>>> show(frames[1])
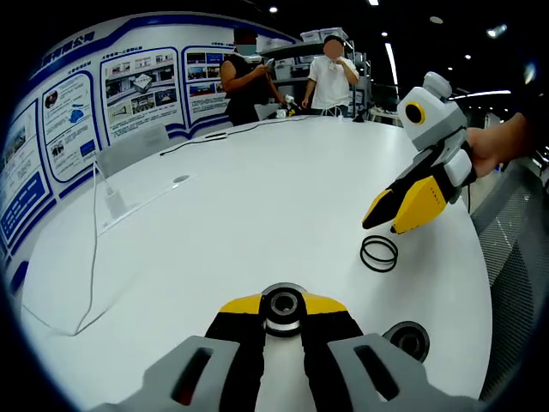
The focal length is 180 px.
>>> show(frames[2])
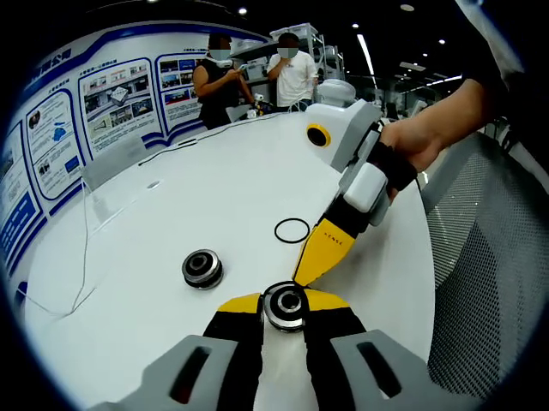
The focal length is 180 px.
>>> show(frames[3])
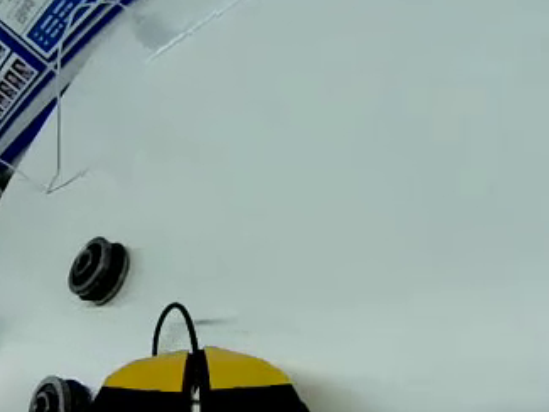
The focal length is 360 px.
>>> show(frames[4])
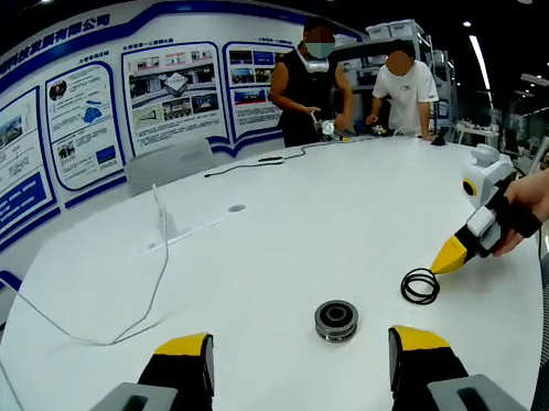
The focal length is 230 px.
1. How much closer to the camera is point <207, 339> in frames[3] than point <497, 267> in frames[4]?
2.5 inches
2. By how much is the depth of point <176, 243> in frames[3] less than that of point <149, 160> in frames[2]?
18.6 inches
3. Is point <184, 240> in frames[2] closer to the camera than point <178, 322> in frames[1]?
No
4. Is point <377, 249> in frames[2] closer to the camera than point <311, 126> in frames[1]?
Yes
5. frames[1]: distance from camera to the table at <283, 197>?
Roughly 11.0 inches
